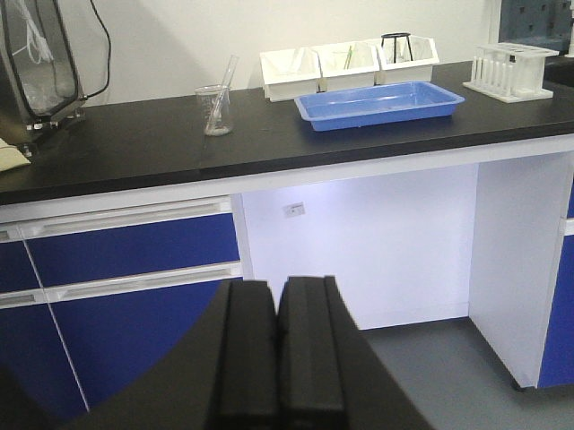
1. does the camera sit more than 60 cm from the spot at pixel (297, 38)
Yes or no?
yes
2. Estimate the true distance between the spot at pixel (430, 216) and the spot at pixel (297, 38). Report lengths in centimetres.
68.8 cm
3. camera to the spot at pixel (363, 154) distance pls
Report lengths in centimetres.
79.6 cm
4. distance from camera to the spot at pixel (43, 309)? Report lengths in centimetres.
88.4 cm
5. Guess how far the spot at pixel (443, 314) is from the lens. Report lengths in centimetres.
141.6 cm
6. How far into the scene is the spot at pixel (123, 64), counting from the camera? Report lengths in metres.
1.397 m
